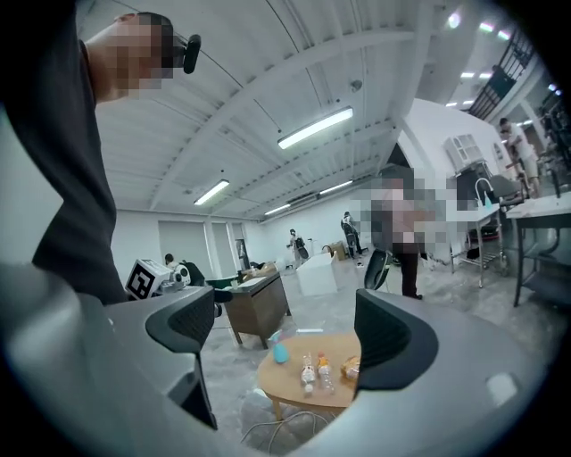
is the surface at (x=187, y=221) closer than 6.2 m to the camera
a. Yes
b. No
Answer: a. Yes
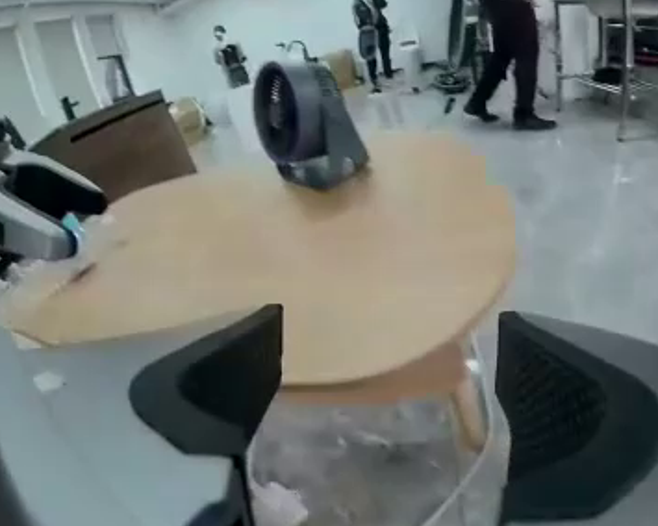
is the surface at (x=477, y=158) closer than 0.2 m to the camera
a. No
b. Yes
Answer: a. No
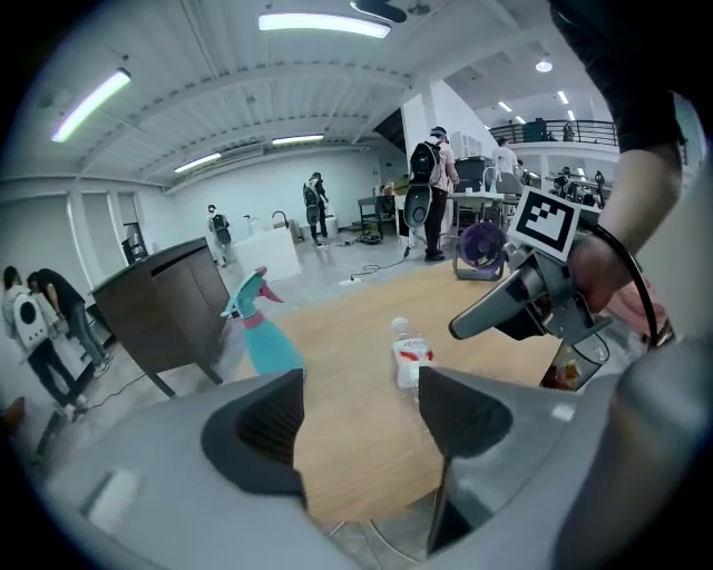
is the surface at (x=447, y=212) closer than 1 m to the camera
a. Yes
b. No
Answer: b. No
